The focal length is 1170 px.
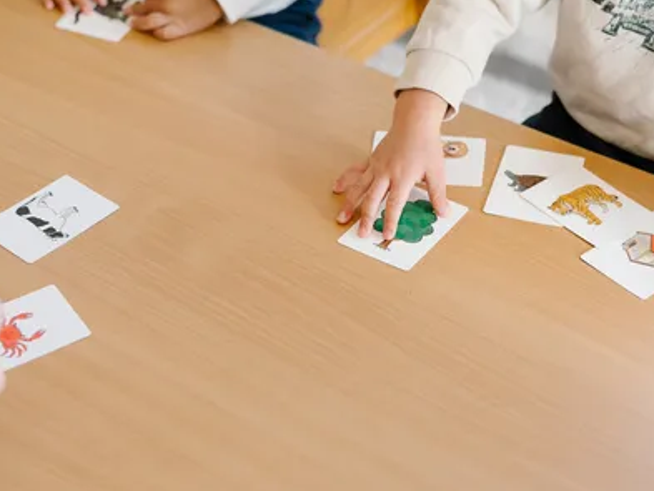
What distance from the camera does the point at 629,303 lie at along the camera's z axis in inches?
47.2

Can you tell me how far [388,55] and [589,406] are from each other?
1797 millimetres

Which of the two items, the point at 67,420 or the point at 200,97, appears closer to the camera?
the point at 67,420

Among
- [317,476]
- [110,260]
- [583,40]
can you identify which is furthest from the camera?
[583,40]

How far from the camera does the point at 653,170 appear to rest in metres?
1.61

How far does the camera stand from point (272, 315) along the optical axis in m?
1.19

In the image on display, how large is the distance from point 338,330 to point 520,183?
12.1 inches

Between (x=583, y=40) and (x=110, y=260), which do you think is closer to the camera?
(x=110, y=260)

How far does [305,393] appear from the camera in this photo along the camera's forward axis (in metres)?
1.12

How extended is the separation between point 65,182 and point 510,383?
57cm

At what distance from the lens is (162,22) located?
158 centimetres

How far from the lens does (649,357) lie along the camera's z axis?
1.14 m

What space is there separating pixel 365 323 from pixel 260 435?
172 millimetres

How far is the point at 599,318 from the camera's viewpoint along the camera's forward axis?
1184 millimetres

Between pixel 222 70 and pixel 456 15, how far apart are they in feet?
1.02

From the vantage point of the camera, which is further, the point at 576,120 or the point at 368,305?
the point at 576,120

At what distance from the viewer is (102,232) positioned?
1.30 metres

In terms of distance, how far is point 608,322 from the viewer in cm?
118

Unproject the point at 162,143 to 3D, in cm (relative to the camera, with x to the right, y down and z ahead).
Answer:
(-20, -12, 140)

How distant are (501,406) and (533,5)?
634mm

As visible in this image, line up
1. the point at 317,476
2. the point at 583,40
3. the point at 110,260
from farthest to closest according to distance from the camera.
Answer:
the point at 583,40 > the point at 110,260 > the point at 317,476

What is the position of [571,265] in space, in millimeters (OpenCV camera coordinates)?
(261, 21, 1240)

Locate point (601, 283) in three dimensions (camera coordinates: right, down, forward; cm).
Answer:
(29, 4, 122)
